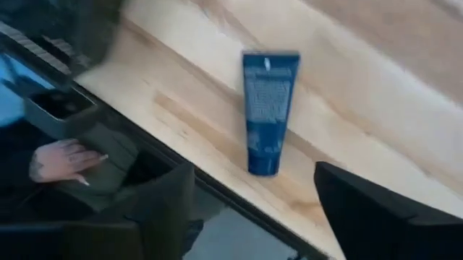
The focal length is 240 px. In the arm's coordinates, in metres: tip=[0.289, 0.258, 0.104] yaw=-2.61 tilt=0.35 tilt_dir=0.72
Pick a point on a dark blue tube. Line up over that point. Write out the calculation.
Dark blue tube: pixel (269, 101)
Where the gripper would land: (288, 108)
Error right in the image ≈ -0.016 m
Error up in the image ≈ 0.005 m
Image right, in the arm's axes = (cos(yaw), sin(yaw)) = (cos(-2.61), sin(-2.61)) = (-0.862, -0.507)
Image up, in the arm's axes = (-sin(yaw), cos(yaw)) = (0.507, -0.862)
Move = error right · image right + error up · image up = -0.016 · (-0.862, -0.507) + 0.005 · (0.507, -0.862) = (0.016, 0.004) m
Target = tip + move = (0.289, 0.258) + (0.016, 0.004) = (0.305, 0.262) m
Length of the move = √(0.016² + 0.004²) = 0.016 m
Lined up already (within 0.02 m)? 0.016 < 0.02, so yes
